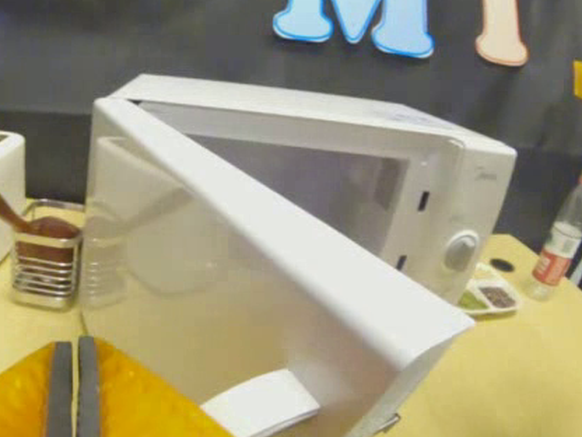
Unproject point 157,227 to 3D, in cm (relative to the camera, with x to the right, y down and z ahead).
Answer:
(-7.4, 0.6, 24.1)

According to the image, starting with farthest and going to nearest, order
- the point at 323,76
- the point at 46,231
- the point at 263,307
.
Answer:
the point at 323,76
the point at 46,231
the point at 263,307

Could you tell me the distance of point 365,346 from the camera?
0.119 m

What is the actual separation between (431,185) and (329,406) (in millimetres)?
395

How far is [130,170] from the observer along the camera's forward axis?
0.276 m

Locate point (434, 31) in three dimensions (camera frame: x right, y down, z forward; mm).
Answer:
(348, -404, 857)

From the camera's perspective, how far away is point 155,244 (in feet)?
0.806

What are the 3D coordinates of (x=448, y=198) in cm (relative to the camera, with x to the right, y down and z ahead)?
(17.5, -1.6, 46.7)

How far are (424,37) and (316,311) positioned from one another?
2.922 ft

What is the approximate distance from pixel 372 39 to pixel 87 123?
0.587 metres

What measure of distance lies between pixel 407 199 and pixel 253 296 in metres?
0.360

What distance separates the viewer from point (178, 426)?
0.101m

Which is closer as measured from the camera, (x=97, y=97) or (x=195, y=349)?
(x=195, y=349)

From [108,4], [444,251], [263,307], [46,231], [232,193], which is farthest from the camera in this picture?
[108,4]

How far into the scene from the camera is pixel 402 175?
48.3cm

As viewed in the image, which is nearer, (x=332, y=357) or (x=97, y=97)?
(x=332, y=357)

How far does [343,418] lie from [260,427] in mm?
25

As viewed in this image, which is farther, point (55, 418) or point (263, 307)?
point (263, 307)

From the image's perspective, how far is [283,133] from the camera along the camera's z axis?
386 mm

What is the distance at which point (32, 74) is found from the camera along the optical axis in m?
0.633

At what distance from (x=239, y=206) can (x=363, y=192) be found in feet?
1.300

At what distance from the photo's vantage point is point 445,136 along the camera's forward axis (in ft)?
1.501

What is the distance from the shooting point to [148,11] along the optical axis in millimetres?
669
